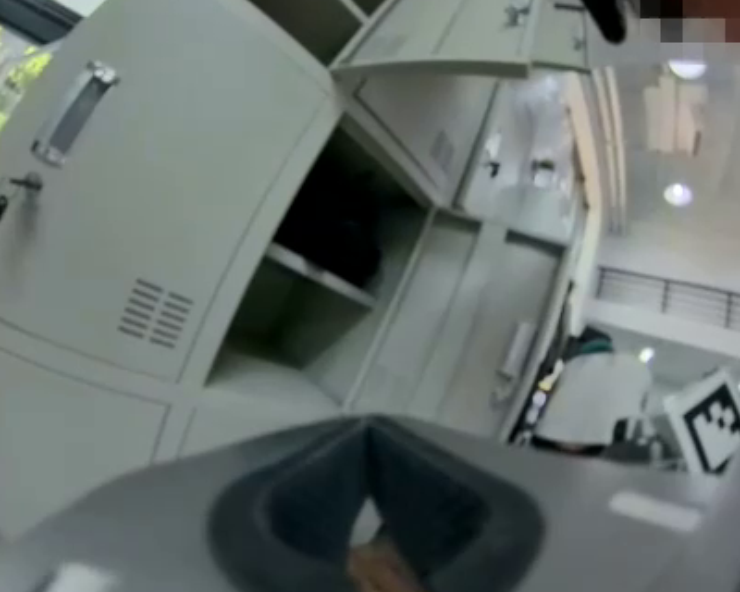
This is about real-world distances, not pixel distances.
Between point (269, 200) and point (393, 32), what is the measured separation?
0.316 m

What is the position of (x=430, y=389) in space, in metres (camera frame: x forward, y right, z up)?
(0.432, 0.096, -0.150)

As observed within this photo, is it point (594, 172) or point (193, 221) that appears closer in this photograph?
point (193, 221)

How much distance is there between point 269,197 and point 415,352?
0.327 meters

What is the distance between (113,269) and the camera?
220 millimetres

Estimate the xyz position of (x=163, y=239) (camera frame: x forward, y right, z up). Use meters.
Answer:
(0.247, -0.215, 0.057)

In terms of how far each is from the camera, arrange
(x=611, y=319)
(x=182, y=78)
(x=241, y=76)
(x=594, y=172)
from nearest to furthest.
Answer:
(x=182, y=78), (x=241, y=76), (x=594, y=172), (x=611, y=319)

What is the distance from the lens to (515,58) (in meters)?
0.209

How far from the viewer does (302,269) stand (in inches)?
16.63

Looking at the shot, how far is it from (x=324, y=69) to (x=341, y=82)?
1.19 inches

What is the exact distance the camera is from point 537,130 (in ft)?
2.771

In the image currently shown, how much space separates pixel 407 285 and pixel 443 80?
1.352 ft

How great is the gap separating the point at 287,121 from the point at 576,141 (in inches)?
217.47

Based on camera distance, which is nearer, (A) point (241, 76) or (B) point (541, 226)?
(A) point (241, 76)

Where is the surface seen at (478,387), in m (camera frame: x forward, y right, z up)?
(0.419, 0.171, -0.146)

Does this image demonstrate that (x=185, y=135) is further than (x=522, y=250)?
No

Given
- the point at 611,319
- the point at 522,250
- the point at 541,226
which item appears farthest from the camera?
the point at 611,319

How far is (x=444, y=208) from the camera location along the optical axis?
0.496 m

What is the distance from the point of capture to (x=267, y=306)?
736mm

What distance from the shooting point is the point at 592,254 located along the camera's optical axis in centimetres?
482.1

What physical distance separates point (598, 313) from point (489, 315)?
6.941 metres

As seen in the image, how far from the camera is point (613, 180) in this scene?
4.319m

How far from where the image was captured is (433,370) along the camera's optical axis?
43.7 centimetres
